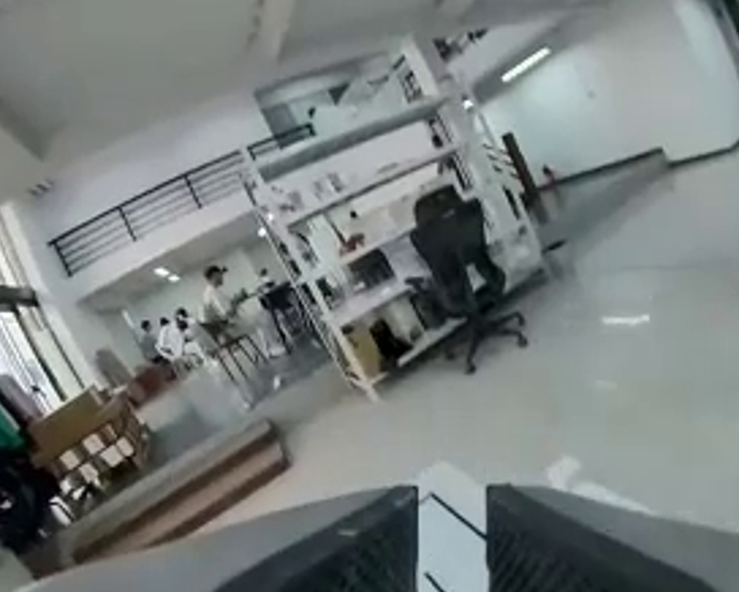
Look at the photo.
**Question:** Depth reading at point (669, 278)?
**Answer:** Approx. 2.41 metres

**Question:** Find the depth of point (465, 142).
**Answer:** Approx. 3.49 metres

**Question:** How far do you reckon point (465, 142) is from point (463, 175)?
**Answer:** Approx. 0.44 metres

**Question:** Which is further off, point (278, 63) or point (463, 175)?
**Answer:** Point (463, 175)

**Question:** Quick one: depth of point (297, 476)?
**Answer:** Approx. 2.55 metres

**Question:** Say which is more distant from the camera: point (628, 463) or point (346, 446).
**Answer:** Point (346, 446)

